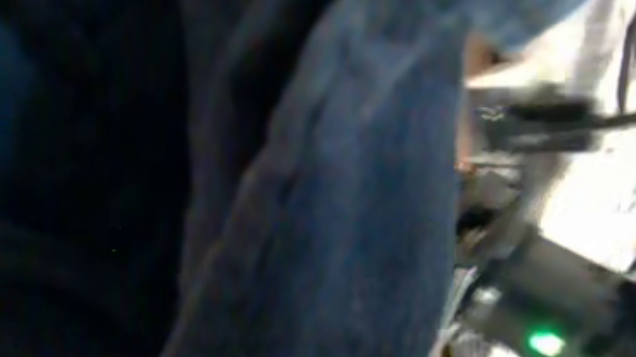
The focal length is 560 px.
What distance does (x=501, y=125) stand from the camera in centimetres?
24.6

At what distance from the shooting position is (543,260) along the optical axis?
0.257m

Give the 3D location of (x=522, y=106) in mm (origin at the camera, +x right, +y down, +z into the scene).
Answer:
(82, -29, 246)

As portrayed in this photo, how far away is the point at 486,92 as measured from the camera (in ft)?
0.801

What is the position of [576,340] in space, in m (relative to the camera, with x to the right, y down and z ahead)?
(0.104, 0.067, 0.245)

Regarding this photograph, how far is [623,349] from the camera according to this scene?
0.237 m

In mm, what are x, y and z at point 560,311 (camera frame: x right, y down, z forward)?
(99, 55, 247)

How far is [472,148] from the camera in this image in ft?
0.826

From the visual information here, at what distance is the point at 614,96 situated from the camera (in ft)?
1.907

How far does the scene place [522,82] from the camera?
0.245 m

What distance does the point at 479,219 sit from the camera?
26.6 cm

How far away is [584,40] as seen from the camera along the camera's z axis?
0.524 meters
